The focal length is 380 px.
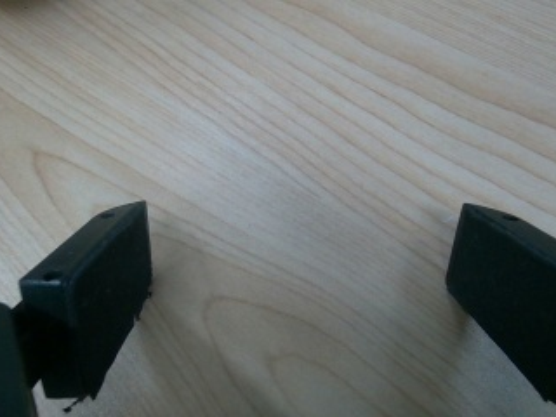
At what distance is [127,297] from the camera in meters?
0.077

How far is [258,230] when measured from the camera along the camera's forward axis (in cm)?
10.9

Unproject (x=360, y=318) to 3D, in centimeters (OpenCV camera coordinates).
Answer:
(2.1, 2.9, 9.9)

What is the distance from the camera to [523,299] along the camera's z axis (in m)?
0.071

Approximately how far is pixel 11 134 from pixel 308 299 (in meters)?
0.111

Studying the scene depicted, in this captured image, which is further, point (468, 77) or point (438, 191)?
point (468, 77)

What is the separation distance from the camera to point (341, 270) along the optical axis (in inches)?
4.12

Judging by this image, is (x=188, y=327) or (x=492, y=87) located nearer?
(x=188, y=327)

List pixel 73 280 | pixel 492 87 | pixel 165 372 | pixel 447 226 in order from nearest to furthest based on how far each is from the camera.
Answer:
1. pixel 73 280
2. pixel 165 372
3. pixel 447 226
4. pixel 492 87

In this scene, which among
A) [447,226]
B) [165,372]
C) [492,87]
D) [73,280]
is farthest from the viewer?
[492,87]

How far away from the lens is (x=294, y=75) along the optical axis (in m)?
0.138

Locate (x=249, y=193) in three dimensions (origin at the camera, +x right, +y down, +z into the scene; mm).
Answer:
(-9, -4, 114)

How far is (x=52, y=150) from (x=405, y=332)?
120 mm

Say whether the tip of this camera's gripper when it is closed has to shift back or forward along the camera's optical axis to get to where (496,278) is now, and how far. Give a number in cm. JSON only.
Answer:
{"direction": "back", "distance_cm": 3.5}

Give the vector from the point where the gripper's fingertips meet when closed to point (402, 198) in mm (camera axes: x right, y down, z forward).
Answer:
(33, -9, 3)

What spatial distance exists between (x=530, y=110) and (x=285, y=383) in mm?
122

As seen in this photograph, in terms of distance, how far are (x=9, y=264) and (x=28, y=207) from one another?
1.8cm

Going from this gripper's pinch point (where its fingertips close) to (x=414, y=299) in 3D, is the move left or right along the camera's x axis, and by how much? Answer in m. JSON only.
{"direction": "right", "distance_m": 0.032}

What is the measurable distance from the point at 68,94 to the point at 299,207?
92 millimetres

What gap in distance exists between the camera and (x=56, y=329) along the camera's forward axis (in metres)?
0.059

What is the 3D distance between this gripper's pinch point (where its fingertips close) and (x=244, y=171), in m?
0.024

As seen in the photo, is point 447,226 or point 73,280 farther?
point 447,226

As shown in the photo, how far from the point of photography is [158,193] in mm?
113

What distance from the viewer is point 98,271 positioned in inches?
2.58

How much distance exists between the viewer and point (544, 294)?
0.218ft

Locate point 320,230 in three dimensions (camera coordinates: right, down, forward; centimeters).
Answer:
(1.2, 0.6, 11.0)

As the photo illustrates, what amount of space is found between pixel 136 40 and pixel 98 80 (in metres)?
0.024
